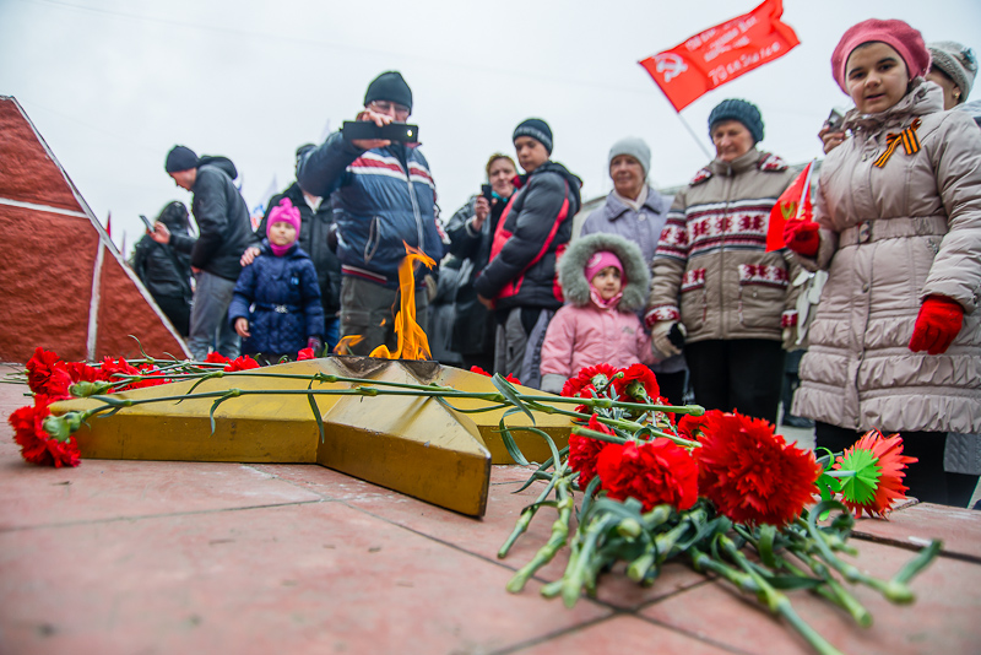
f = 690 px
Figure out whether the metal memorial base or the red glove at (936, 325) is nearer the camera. The metal memorial base
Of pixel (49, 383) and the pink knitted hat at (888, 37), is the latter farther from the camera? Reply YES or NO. YES
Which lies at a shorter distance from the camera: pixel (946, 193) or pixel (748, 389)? Pixel (946, 193)
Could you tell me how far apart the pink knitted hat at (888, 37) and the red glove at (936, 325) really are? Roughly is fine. 70 centimetres
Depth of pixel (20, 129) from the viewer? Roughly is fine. 210 centimetres
